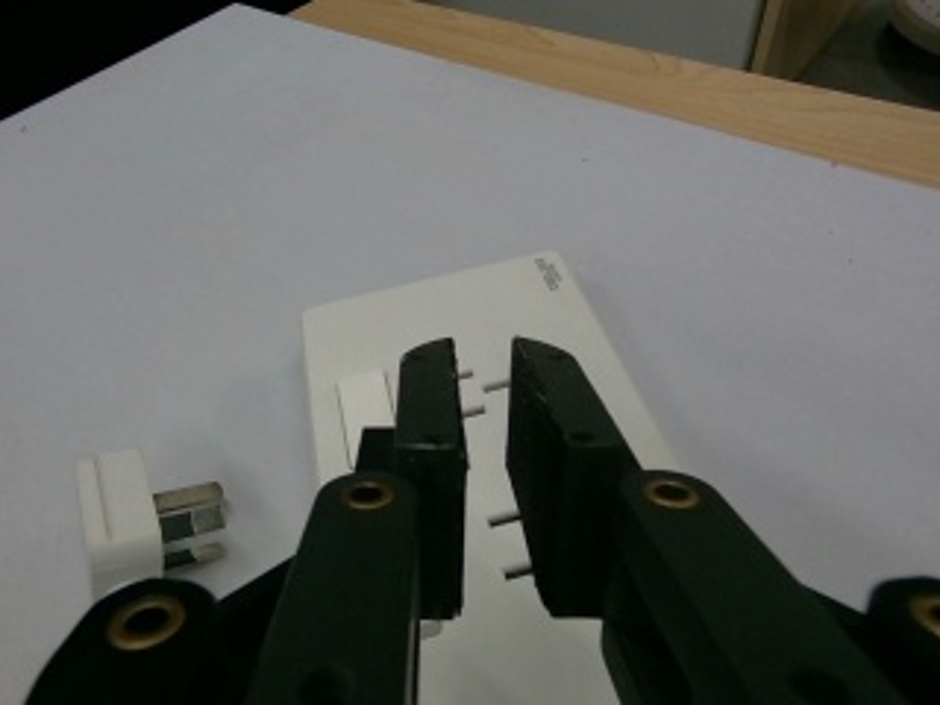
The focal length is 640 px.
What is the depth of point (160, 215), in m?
0.289
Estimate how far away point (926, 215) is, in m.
0.226
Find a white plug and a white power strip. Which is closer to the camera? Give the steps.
White plug: at (136, 521), depth ≈ 14.9 cm
White power strip: at (509, 656), depth ≈ 12.6 cm
Comparison: 12.6 < 14.9
Closer to the camera: white power strip
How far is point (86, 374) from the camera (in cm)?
22.8
